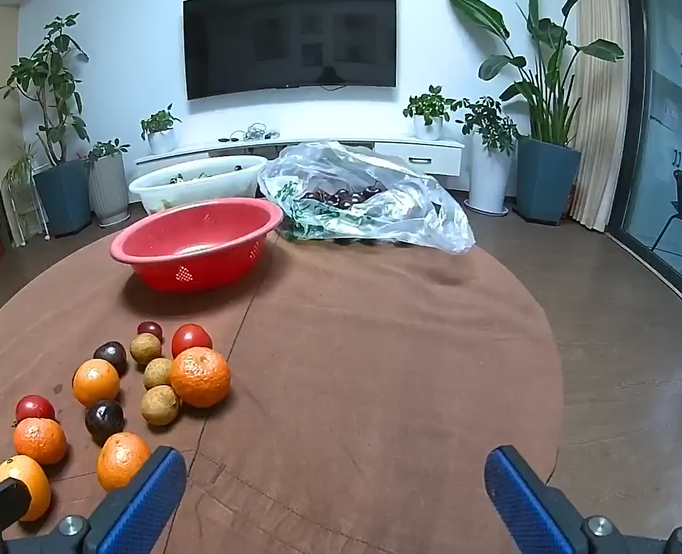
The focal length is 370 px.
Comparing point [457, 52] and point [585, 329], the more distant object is point [457, 52].
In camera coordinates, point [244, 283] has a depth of 0.39 m.
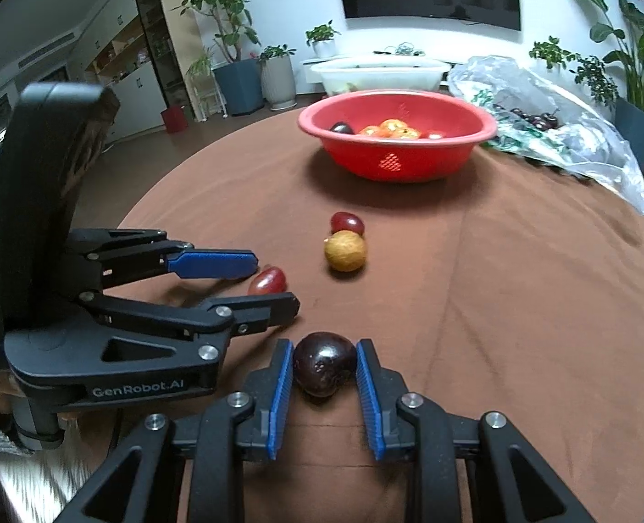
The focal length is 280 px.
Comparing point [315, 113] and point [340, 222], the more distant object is point [315, 113].
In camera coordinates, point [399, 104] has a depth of 0.29 m.
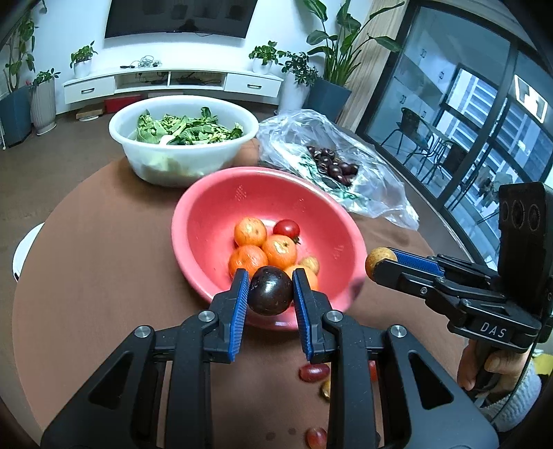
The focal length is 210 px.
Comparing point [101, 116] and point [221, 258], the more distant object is point [101, 116].
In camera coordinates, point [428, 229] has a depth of 1.44 m.
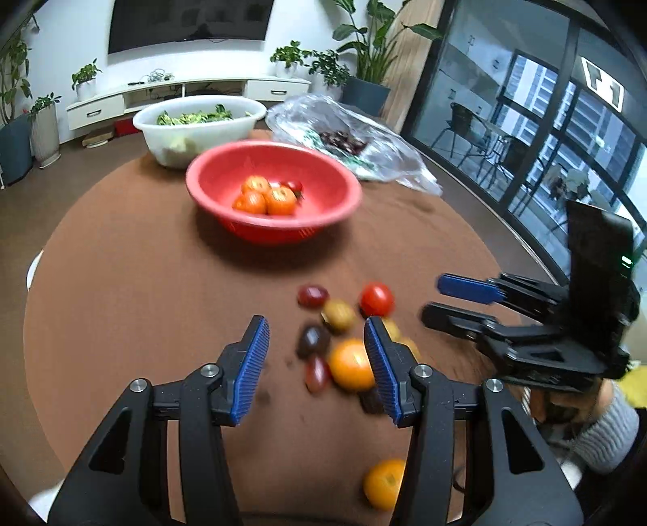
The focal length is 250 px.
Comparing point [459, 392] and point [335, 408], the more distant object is point [335, 408].
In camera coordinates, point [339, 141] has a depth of 0.44 m.
